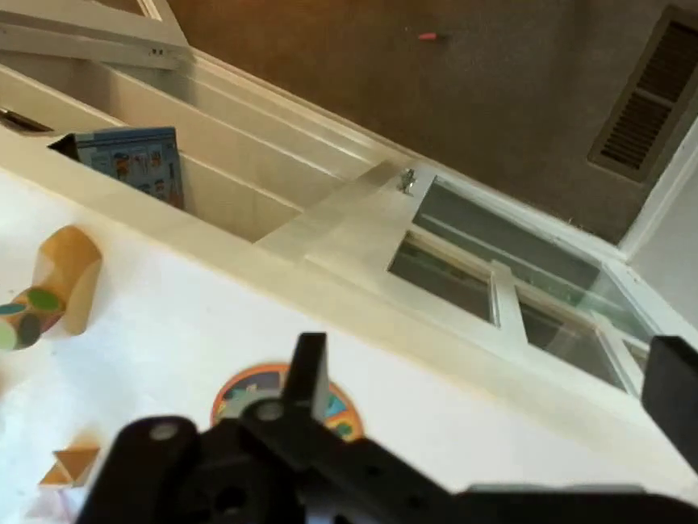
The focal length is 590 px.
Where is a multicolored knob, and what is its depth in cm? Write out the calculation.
Pixel: (25, 317)
Endpoints: (13, 299), (36, 340)
Span in pixels = √((36 - 13)² + (340 - 299)²) = 47 px
Real span ≈ 2.4 cm
Depth = focal length · real span / span in pixels = 590 · 2.4 / 47 = 30.1 cm
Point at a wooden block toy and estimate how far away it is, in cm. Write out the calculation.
Pixel: (57, 297)
Endpoints: (13, 350), (95, 246)
Span in pixels = √((95 - 13)² + (350 - 246)²) = 132 px
Real span ≈ 7.2 cm
Depth = focal length · real span / span in pixels = 590 · 7.2 / 132 = 32.2 cm
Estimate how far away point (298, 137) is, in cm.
124.3
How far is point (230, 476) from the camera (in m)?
0.112
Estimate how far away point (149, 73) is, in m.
1.162
